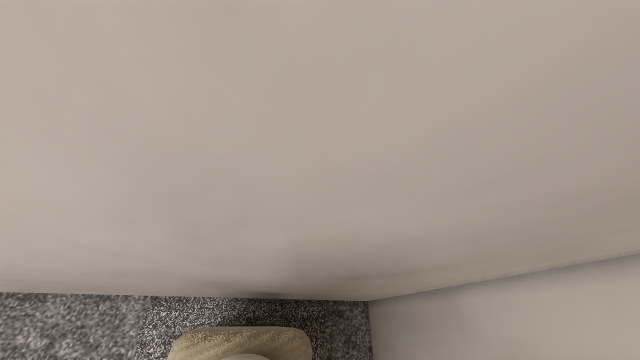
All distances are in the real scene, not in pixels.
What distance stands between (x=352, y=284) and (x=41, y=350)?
4.010 feet

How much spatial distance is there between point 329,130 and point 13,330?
1.529m

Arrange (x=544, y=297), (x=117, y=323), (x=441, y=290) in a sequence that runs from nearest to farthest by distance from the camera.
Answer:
(x=544, y=297) < (x=441, y=290) < (x=117, y=323)

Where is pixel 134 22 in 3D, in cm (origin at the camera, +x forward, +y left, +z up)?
(9.7, 7.8, 6.6)

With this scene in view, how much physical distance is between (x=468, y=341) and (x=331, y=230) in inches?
28.43

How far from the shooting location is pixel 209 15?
0.310 ft

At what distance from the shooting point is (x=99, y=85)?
0.401ft

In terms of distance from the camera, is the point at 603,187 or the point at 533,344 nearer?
the point at 603,187

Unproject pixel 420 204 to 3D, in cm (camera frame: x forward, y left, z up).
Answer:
(24.5, -10.7, -2.6)

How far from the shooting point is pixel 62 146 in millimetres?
165

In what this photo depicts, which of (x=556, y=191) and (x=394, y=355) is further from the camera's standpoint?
(x=394, y=355)

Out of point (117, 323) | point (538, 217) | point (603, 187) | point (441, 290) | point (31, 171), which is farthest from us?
point (117, 323)

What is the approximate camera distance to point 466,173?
0.637 feet

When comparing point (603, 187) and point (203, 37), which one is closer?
point (203, 37)

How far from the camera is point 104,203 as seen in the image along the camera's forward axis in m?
0.243

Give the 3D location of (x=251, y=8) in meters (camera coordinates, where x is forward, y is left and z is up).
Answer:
(0.092, 0.027, 0.069)

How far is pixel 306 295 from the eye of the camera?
1.050 meters

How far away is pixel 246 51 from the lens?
4.21 inches

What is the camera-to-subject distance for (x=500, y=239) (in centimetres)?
34.7

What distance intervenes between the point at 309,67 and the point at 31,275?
0.956 metres

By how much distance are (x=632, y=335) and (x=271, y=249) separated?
65.9cm

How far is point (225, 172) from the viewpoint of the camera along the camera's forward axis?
193 millimetres

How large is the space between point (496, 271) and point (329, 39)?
0.689m
